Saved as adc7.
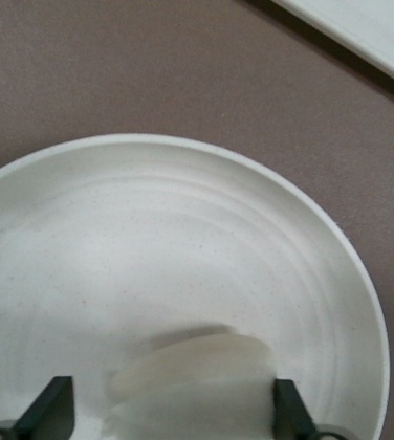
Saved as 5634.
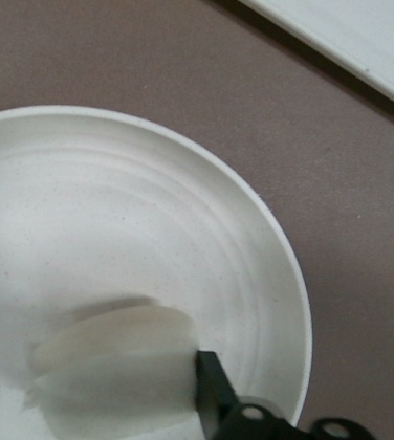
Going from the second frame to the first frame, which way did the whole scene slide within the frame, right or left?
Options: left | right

right

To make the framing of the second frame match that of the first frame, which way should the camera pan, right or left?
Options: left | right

left

